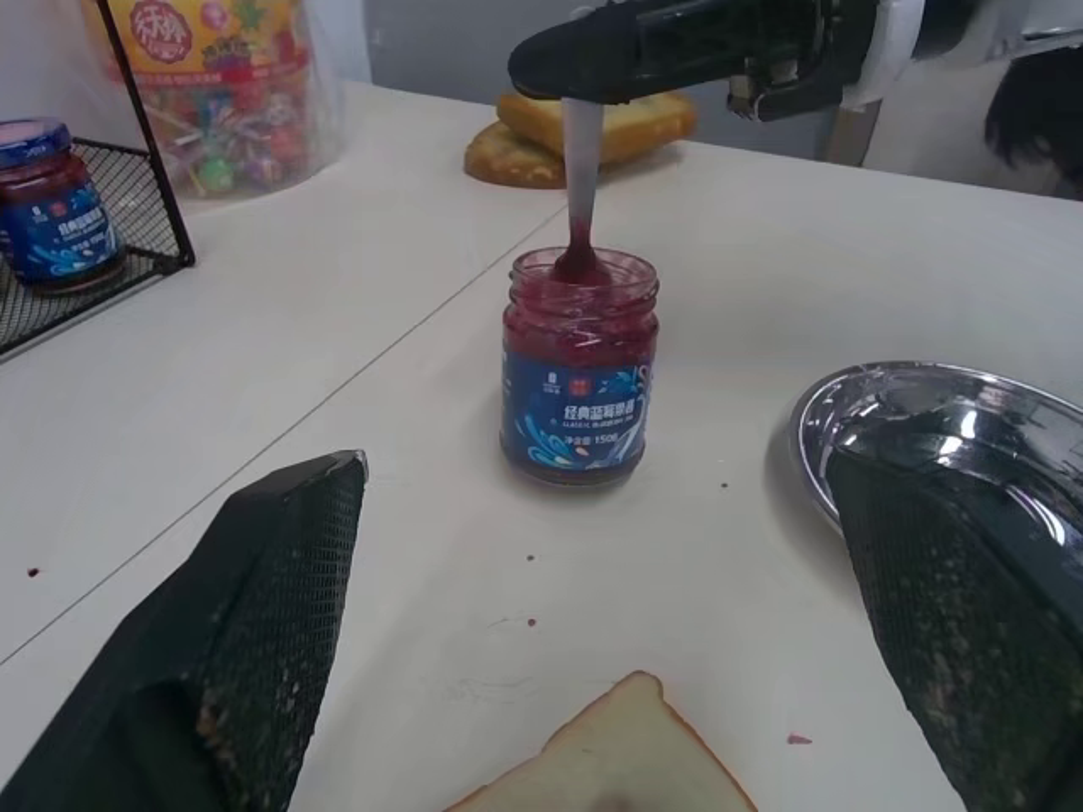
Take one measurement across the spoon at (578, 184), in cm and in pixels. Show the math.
True size ~ 5.8 cm
Edge pixels: (578, 100), (578, 283)
Apparent size = 283 - 100 = 183 px
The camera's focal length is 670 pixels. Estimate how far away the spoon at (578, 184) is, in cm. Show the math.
Distance = focal length * true size / apparent size = 670 * 5.8 / 183 = 21.2 cm
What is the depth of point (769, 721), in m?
0.191
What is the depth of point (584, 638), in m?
0.212
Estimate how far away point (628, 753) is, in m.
0.173
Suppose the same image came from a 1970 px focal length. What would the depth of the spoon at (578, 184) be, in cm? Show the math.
Distance = focal length * true size / apparent size = 1970 * 5.8 / 183 = 62.4 cm
